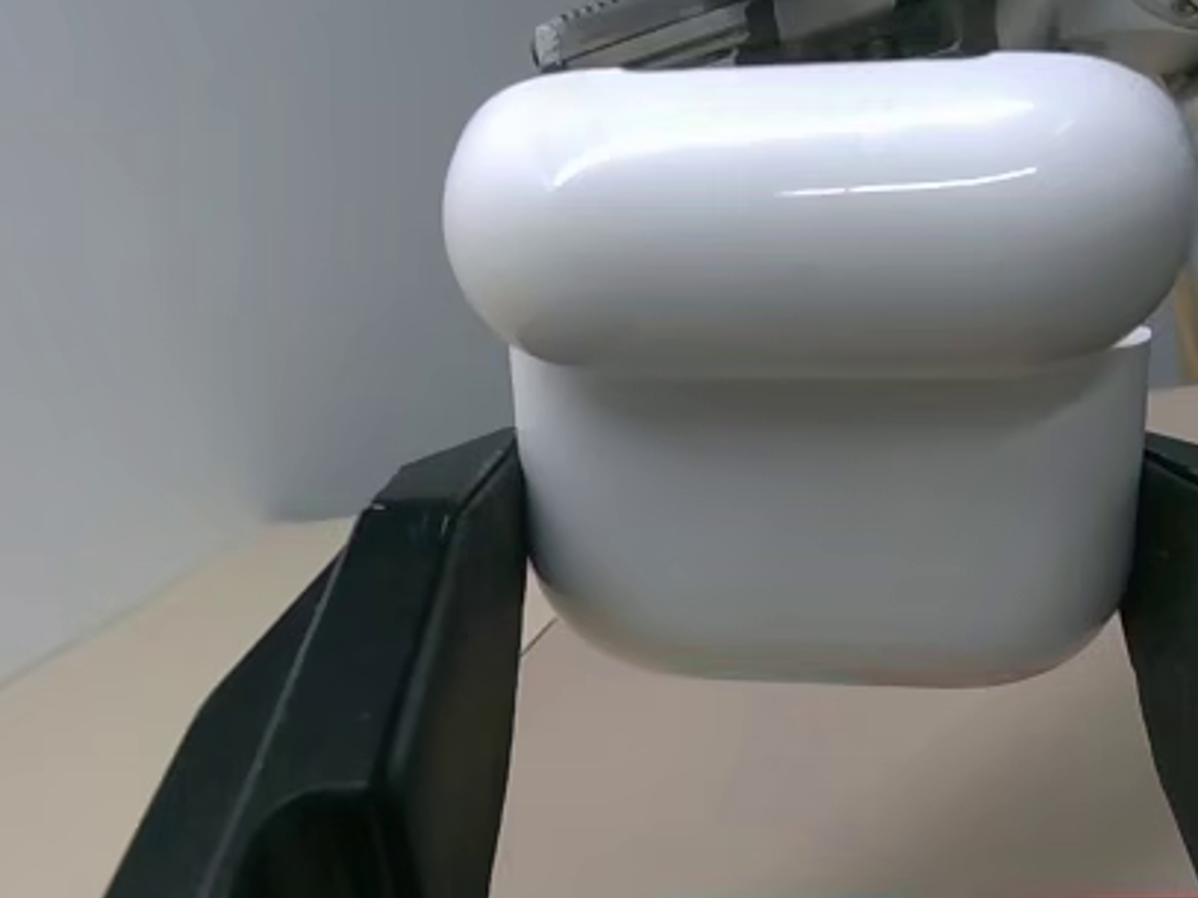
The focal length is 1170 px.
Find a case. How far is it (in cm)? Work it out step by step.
Position in the image: (822, 407)
Edge pixels: (510, 369), (1146, 369)
Span in pixels = 1146 - 510 = 636 px
Physical span ≈ 4.7 cm
Depth = focal length × physical span / span in pixels = 1170 × 4.7 / 636 = 8.6 cm
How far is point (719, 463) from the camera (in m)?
0.09
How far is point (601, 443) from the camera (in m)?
0.09
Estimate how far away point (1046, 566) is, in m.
0.09
